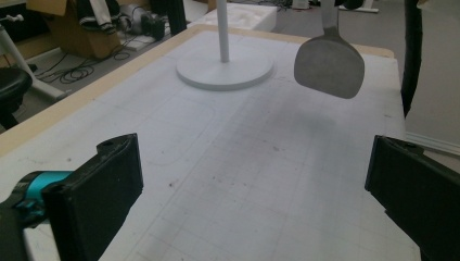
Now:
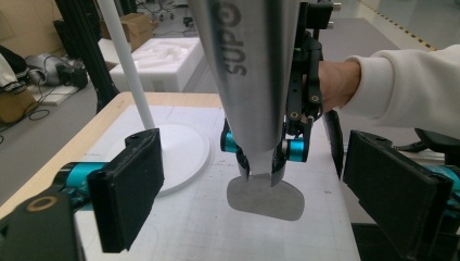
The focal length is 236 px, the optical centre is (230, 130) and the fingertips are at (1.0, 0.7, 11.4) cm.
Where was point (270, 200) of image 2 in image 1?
[332, 74]
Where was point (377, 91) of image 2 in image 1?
out of view
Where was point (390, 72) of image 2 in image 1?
out of view
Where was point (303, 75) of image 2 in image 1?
out of view
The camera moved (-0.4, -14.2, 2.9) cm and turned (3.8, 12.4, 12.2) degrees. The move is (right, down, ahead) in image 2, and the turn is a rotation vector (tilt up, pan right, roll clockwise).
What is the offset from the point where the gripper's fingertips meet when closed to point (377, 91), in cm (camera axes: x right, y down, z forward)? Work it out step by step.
Same point in image 1: out of view, so can't triangulate
Depth by eye: about 26.2 cm
Right of the camera = (x - centre x) * depth / focal length = (377 - 230) * 26.2 / 236 = 16.3 cm
Down from the camera = (y - centre y) * depth / focal length = (91 - 130) * 26.2 / 236 = -4.3 cm
From the fingertips = (right, down, depth) - fingertips = (16.3, -4.3, 26.2) - (1.0, 0.7, 11.4) = (15.3, -5.0, 14.8) cm
Would closing now pinch that exact spot? no
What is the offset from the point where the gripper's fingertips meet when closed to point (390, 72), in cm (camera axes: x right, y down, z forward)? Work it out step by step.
Same point in image 1: out of view, so can't triangulate
Depth by eye: about 26.0 cm
Right of the camera: about 17.8 cm
Down from the camera: about -6.5 cm
From the fingertips = (right, down, depth) - fingertips = (17.8, -6.5, 26.0) - (1.0, 0.7, 11.4) = (16.8, -7.2, 14.6) cm
Would closing now pinch that exact spot? no
